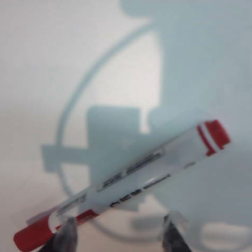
Tell me whether the jaws would still fall short of the red marker at x=121, y=185 once pushed 1.1 cm along their axis. Reply YES or NO.
Answer:
YES.
